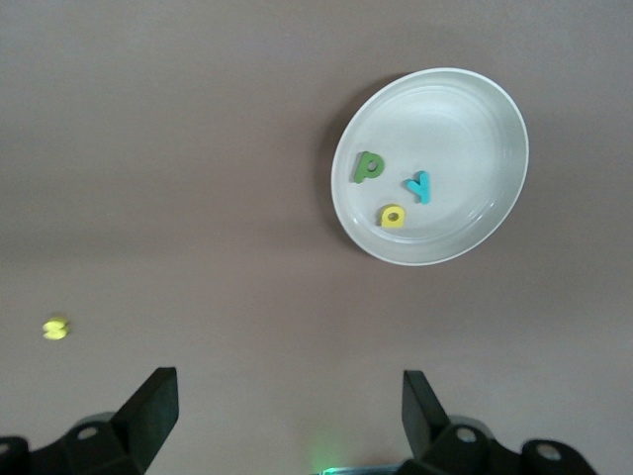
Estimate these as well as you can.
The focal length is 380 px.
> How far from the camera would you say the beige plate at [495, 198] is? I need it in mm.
I'd estimate 405 mm.
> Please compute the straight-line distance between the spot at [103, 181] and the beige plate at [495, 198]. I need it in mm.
Just about 399 mm.
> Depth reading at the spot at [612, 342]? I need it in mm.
537 mm.
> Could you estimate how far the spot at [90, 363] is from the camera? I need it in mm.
The camera is 464 mm from the spot at [90, 363].
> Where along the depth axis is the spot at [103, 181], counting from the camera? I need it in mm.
That's 370 mm.
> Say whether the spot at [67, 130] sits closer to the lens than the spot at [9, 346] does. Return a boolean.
true
